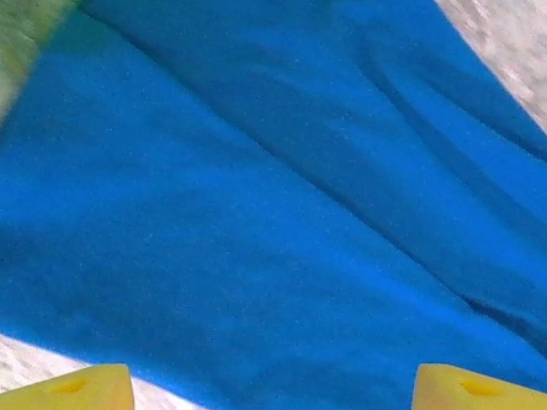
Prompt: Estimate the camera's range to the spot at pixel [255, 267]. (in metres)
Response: Around 0.215 metres

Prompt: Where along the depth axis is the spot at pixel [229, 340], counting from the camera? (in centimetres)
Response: Around 21.2 centimetres

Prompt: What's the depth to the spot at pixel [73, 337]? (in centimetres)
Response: Around 18.3 centimetres

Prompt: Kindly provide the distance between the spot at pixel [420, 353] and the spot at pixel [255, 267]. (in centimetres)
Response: Around 11.4 centimetres

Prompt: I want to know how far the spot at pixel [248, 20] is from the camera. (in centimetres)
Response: Around 19.9 centimetres

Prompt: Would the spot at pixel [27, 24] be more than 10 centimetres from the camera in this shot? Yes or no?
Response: Yes

